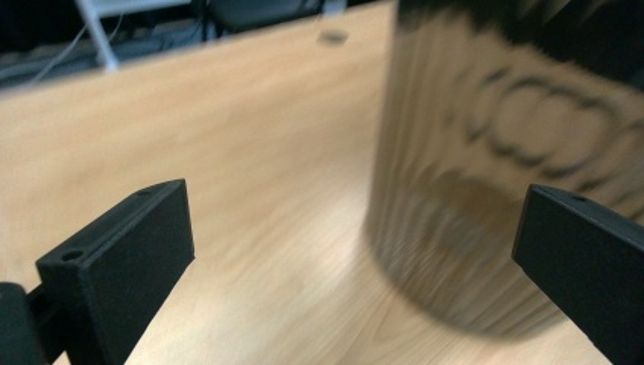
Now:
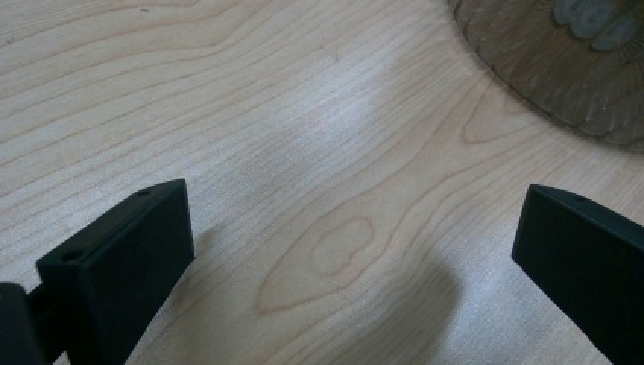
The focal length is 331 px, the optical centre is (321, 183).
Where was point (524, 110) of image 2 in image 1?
[417, 312]
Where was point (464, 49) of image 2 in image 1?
[379, 271]
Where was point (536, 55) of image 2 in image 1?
[411, 285]
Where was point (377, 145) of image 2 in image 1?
[322, 349]
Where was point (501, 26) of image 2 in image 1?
[392, 266]
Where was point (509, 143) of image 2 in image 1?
[406, 338]
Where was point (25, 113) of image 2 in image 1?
hidden
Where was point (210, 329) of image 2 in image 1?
out of view
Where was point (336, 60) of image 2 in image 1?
[300, 290]
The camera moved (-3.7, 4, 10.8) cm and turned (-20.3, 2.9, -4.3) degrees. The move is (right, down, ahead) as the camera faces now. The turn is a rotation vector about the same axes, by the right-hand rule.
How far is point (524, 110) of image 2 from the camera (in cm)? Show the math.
Match in image 1: (417, 312)
Lens distortion: small
With the camera's turn undone = (417, 312) rotated by (20.3, -2.9, 4.3) degrees = (388, 194)
Shift in x = 388 - 524 = -136 px
Pixels from centre = 388 - 321 = 67 px
Depth = (focal length × move right - pixels from centre × move ahead) / shift = (331 × (-3.7) - 67 × 10.8) / (-136) = (-1224.7 - 723.6) / (-136) = -1948.3 / (-136) = 14.3 cm
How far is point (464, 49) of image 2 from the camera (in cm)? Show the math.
Match in image 1: (379, 271)
Lens distortion: small
With the camera's turn undone = (379, 271) rotated by (20.3, -2.9, 4.3) degrees = (358, 155)
Shift in x = 358 - 464 = -106 px
Pixels from centre = 358 - 321 = 37 px
Depth = (focal length × move right - pixels from centre × move ahead) / shift = (331 × (-3.7) - 37 × 10.8) / (-106) = (-1224.7 - 399.6) / (-106) = -1624.3 / (-106) = 15.3 cm
